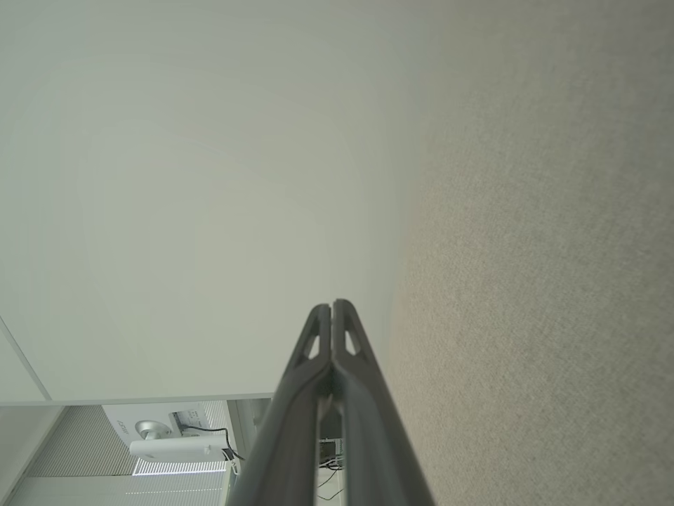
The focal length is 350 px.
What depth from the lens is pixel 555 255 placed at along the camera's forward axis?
0.557ft

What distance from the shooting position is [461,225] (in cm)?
26.7

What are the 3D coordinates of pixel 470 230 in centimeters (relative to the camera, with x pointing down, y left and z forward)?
(-1.6, -9.6, 25.3)

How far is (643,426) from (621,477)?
0.027 meters

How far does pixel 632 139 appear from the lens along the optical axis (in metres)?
0.133

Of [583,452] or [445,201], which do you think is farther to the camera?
[445,201]

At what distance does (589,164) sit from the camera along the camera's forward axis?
0.152 meters

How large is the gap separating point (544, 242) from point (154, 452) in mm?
1465

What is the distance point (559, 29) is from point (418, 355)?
291 millimetres

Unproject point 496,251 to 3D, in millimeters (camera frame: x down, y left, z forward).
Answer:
(0, -100, 219)

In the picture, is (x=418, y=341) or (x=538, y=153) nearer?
(x=538, y=153)

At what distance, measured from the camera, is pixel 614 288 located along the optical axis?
0.138m

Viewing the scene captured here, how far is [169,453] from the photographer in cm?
119.9

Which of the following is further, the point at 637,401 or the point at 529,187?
the point at 529,187

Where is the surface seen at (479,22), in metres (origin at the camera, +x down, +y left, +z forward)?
(-0.160, -0.099, 0.252)

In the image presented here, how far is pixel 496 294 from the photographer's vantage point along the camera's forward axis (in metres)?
0.217

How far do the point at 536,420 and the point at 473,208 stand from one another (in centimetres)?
14.1

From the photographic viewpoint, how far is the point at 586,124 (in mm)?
154

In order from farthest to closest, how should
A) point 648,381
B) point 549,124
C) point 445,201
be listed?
point 445,201 → point 549,124 → point 648,381

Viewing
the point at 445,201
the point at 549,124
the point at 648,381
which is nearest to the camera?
the point at 648,381

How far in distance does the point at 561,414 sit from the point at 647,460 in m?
0.041

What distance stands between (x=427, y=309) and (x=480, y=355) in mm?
110

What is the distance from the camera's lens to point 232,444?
112.4cm
